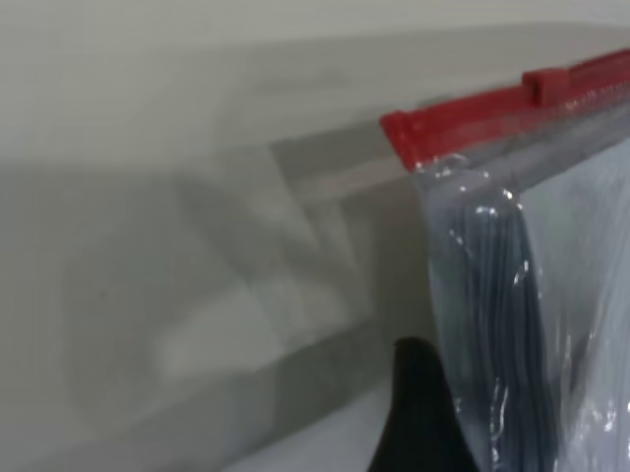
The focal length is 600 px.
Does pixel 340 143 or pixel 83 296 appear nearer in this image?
pixel 83 296

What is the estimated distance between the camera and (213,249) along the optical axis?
12.7 cm

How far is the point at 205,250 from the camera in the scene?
12.6cm

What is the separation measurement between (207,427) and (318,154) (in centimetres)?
6.6

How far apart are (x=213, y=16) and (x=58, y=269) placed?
2.46 inches

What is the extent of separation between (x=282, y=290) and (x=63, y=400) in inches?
1.94

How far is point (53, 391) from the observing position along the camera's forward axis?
0.112 meters

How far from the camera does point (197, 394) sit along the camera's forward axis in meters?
0.125

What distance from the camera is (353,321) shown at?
5.75 inches

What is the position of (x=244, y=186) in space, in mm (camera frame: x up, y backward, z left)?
(12, -131, 17)

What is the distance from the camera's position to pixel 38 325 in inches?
4.40

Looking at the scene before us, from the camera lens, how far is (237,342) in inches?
5.07

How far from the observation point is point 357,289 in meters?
0.147

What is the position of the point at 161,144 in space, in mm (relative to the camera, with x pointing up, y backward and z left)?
(20, -123, 33)

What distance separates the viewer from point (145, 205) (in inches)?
4.77

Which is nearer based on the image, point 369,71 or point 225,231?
point 225,231

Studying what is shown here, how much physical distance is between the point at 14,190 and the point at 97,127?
0.063 feet

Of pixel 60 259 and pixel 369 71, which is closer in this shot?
pixel 60 259

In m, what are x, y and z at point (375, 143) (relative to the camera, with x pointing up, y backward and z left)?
(0.025, -0.152, -0.014)

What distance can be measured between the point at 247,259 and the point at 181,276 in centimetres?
1.5
